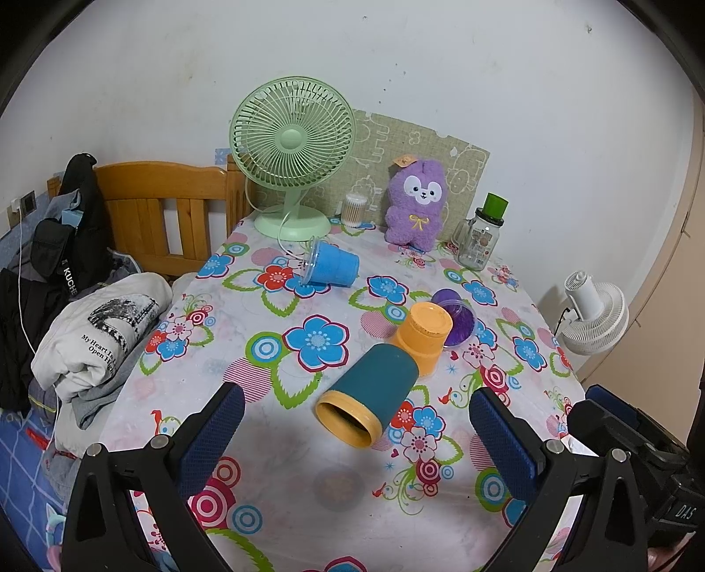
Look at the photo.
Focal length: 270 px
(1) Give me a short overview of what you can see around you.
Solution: I see a table with a bright patterned cloth, holding several cups, a soft toy, a jar with a green lid and a fan. Clothes and a bag are piled to the left by a wooden headboard, and a white fan stands to the right. My gripper's two fingers are in the foreground.
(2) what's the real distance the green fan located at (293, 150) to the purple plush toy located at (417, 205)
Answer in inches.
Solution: 11.8 inches.
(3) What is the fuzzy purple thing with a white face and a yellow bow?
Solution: A plush toy
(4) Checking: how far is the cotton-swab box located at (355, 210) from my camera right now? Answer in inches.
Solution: 24.4 inches.
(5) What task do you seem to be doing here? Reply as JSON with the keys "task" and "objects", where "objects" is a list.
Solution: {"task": "possibly picking up or tidying cups on a table", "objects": ["teal cup with a yellow rim", "yellow-orange cup", "blue cup", "purple cup"]}
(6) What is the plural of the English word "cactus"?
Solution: Cacti or cactuses
